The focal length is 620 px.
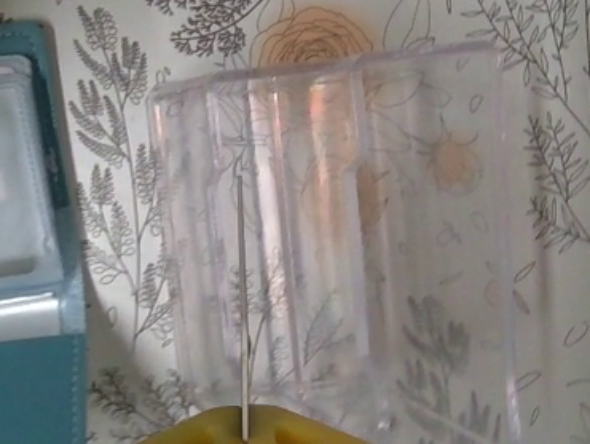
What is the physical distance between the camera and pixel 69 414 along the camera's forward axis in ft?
0.554

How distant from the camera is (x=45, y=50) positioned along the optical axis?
0.184 metres

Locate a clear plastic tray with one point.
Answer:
(359, 281)

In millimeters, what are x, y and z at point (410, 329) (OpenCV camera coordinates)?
(39, 37, 219)

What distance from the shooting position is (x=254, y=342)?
0.689ft

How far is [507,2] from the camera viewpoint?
208mm

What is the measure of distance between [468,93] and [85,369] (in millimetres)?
149

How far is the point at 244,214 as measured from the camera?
0.666 ft

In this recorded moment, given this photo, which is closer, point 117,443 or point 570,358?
point 117,443

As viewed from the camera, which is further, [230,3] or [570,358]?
[570,358]

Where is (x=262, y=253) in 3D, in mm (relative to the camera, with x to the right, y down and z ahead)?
(-11, 10, 207)

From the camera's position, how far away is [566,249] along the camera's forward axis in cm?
22.5

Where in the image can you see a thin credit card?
[243,297]

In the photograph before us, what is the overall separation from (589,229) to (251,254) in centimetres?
11.8

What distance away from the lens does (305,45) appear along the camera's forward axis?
0.652ft

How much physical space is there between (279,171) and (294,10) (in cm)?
5.1

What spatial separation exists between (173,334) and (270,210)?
0.171ft

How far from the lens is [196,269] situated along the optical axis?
201mm

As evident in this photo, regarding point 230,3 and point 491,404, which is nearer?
point 230,3
